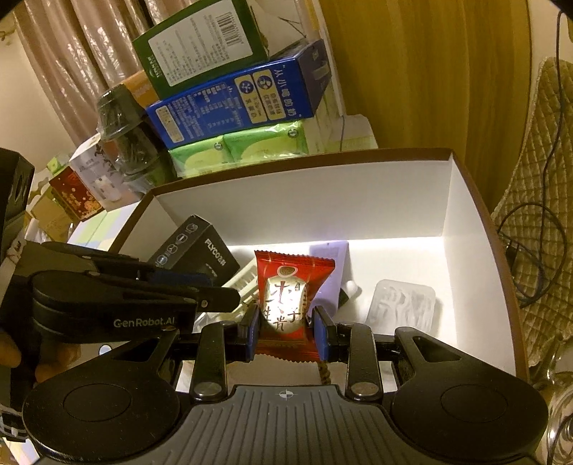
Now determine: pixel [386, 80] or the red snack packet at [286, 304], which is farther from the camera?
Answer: Pixel [386, 80] is further.
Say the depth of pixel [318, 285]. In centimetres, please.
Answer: The camera is 13.9 centimetres from pixel [318, 285].
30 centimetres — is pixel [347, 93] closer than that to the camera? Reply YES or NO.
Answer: NO.
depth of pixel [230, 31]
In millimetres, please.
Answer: 252 millimetres or so.
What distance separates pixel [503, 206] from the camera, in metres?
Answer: It's roughly 0.520 metres from the lens.
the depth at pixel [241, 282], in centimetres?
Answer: It's about 27.9 centimetres away.
